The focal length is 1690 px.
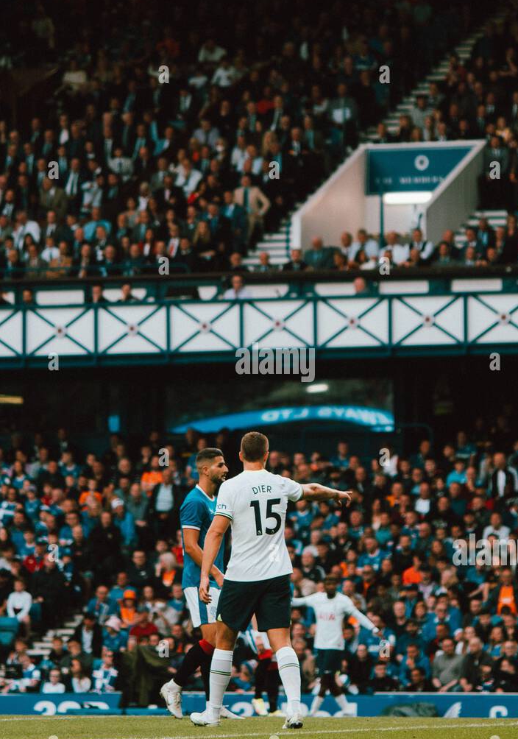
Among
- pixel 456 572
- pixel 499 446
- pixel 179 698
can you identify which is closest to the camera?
pixel 179 698

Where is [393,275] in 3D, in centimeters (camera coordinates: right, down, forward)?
(224, -157, 2820)

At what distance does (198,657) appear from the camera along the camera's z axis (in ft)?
49.8

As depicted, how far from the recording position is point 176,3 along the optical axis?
37.8 m

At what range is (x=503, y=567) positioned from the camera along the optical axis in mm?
24267

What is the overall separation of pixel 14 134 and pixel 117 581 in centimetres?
1151

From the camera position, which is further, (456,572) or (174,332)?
(174,332)

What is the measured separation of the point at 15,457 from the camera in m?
30.6

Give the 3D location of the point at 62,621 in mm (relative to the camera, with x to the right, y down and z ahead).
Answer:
(-3129, 4007, 26830)

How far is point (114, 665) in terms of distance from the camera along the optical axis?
2377 centimetres

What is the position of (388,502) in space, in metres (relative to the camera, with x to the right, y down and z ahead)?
(2.03, 2.09, 26.50)

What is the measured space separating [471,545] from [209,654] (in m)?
10.1

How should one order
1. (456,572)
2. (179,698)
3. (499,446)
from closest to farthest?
(179,698)
(456,572)
(499,446)

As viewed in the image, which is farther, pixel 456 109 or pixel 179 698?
pixel 456 109

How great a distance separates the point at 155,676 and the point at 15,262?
1162 cm

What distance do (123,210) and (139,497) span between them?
21.1 ft

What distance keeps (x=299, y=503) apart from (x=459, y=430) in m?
4.06

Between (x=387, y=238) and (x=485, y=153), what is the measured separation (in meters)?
2.75

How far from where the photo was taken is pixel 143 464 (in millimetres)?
29842

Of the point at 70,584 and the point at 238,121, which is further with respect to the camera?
the point at 238,121

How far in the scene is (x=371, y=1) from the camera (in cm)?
3517

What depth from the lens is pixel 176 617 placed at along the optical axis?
24.4 metres

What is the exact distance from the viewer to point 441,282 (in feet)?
93.1
